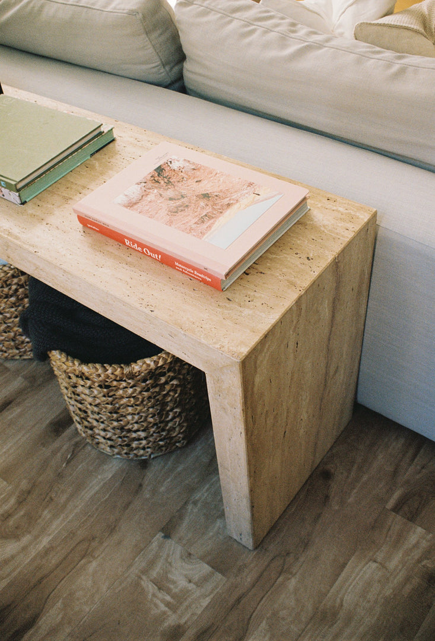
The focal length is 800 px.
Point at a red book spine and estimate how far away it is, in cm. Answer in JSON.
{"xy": [152, 253], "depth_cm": 134.0}
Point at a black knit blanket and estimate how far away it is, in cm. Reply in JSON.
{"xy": [78, 330], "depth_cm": 158.7}
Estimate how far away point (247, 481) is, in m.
1.45
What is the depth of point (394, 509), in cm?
167.2
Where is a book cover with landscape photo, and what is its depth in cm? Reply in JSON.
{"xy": [194, 210], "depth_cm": 136.1}
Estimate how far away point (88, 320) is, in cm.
161.5
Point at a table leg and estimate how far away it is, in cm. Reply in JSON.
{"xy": [289, 394], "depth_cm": 143.3}
